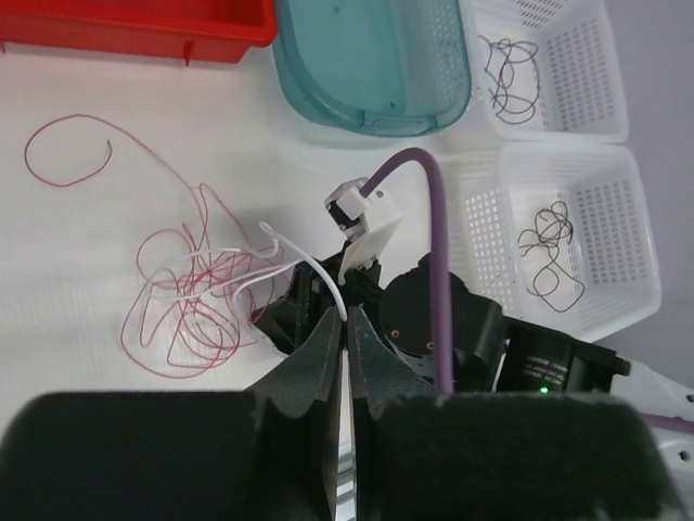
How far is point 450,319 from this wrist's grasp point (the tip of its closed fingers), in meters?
0.111

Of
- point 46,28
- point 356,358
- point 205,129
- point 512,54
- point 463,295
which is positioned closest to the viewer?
point 356,358

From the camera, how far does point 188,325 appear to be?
40.3 centimetres

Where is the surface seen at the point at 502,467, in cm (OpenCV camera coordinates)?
(1.1, 1.4, 3.0)

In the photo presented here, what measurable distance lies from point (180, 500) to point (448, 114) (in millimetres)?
528

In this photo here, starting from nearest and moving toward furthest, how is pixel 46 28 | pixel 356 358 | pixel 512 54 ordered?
pixel 356 358, pixel 46 28, pixel 512 54

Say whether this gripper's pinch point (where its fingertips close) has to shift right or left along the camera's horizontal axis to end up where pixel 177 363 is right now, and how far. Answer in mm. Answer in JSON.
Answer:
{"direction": "left", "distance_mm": 158}

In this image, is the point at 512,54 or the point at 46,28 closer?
the point at 46,28

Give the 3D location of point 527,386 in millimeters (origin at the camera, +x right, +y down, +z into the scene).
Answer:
(117, 79, 279)

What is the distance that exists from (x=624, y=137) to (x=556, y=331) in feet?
1.812

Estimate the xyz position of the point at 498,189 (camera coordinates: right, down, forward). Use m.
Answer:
(0.181, -0.094, 0.514)

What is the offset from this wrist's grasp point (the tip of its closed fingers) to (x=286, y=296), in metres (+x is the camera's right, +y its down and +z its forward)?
(-0.049, 0.007, 0.198)

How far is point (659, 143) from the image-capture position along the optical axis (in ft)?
2.158

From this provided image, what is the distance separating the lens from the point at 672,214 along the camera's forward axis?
0.654m

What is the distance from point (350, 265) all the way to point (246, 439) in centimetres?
29.9

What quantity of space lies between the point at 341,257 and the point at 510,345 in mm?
140

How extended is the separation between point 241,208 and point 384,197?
181 millimetres

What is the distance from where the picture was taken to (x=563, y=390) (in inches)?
10.65

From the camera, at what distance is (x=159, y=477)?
0.029m

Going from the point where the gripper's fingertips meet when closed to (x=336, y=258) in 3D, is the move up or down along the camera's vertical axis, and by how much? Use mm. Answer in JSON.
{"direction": "up", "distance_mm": 24}

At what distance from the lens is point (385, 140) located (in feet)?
1.800

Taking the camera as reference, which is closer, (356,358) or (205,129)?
(356,358)

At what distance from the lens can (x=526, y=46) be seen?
733 mm

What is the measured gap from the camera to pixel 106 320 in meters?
0.369

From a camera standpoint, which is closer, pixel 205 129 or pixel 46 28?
pixel 46 28

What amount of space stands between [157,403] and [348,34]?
1.944 ft

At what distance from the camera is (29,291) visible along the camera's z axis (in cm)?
34.4
